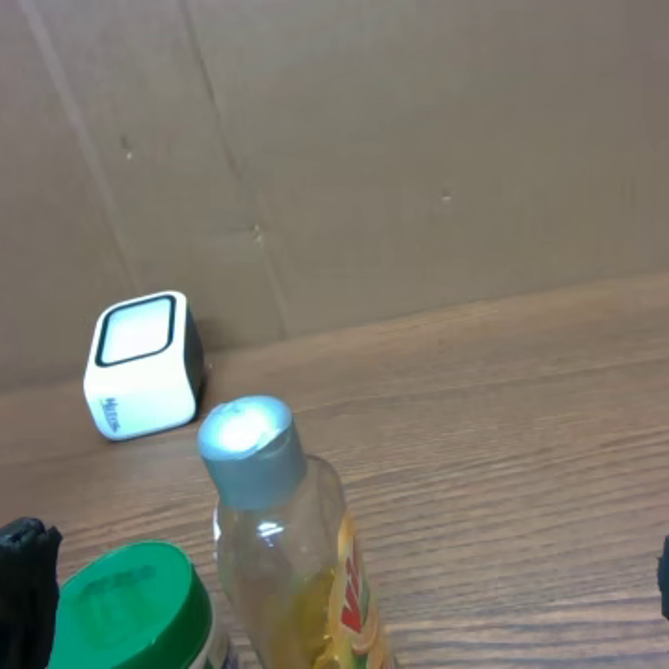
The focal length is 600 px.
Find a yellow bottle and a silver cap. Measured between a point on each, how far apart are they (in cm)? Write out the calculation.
Yellow bottle: pixel (290, 556), depth ≈ 19.3 cm
Silver cap: pixel (249, 443), depth ≈ 18.3 cm
Gap in the image plane ≈ 4.0 cm
Depth gap = 19.3 − 18.3 = 1.0 cm
Straight-line distance = √(gap in the image plane² + depth gap²) = √(4.0² + 1.0²) = 4.1 cm
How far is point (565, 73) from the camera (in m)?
0.530
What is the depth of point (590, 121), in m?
0.546
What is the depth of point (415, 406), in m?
0.479
